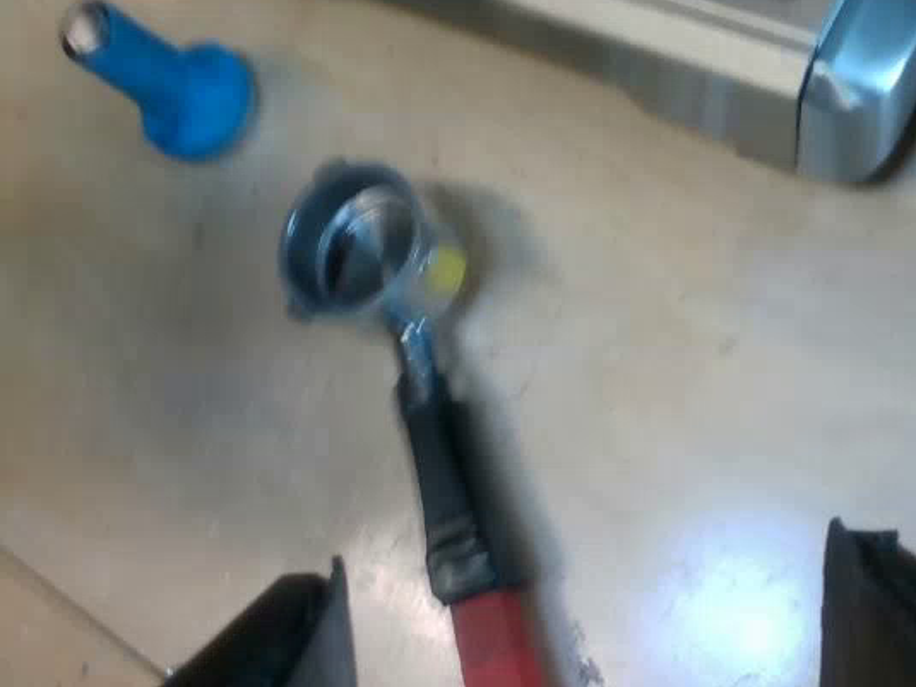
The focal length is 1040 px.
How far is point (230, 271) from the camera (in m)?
0.43
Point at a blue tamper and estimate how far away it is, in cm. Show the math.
Pixel: (172, 84)
Edge pixels: (65, 52), (254, 123)
Size in the image = √((254 − 65)² + (123 − 52)²) = 202 px
Real size ≈ 7.7 cm
Distance from the camera = focal length × real size / size in the image = 1040 × 7.7 / 202 = 39.6 cm
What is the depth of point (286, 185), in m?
0.43
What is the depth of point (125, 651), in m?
0.42
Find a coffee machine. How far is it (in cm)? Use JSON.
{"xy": [771, 67], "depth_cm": 31.0}
